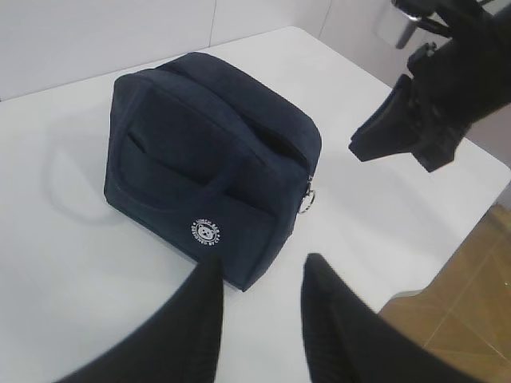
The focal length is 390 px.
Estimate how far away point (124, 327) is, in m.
0.399
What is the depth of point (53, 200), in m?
0.478
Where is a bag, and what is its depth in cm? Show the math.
Pixel: (213, 155)
Edge pixels: (114, 97), (295, 216)
Apparent size = √((295 - 114)² + (216 - 97)²) = 217 px
Actual size ≈ 20.1 cm
Distance = focal length × actual size / apparent size = 390 × 20.1 / 217 = 36.1 cm
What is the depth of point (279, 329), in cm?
43.6
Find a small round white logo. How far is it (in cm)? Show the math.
Pixel: (204, 230)
Edge pixels: (193, 224), (218, 241)
Apparent size = √((218 - 193)² + (241 - 224)²) = 30 px
Actual size ≈ 3.1 cm
Distance = focal length × actual size / apparent size = 390 × 3.1 / 30 = 40.3 cm
